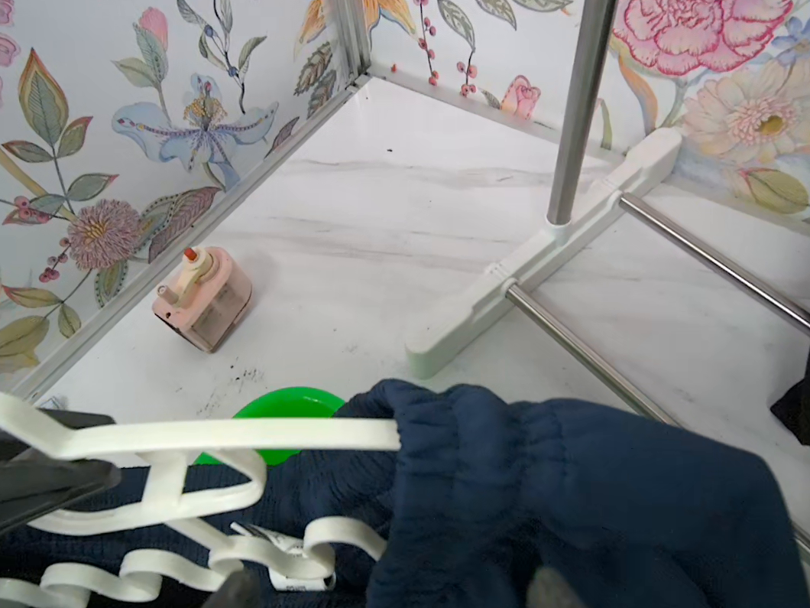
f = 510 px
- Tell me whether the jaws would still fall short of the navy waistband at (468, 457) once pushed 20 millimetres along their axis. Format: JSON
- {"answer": true}
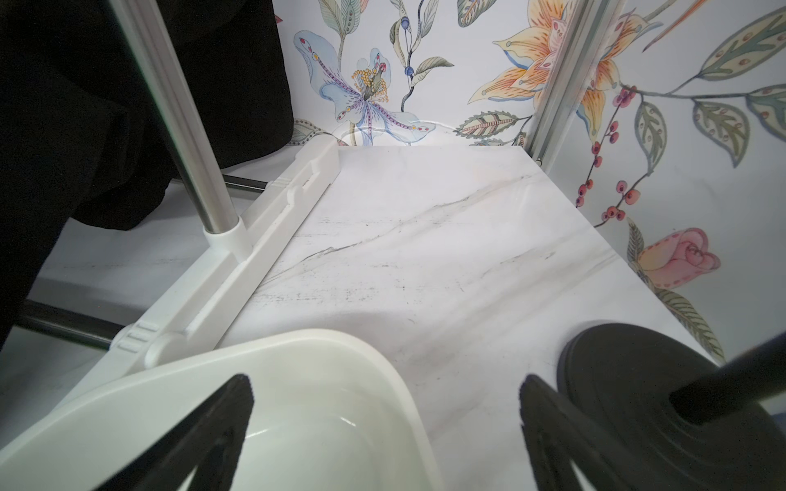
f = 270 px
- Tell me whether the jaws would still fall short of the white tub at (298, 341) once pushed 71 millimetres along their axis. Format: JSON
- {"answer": false}
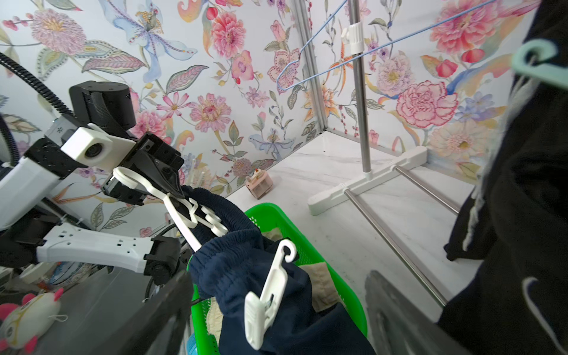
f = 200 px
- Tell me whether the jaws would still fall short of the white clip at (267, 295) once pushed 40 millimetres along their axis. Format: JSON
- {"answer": false}
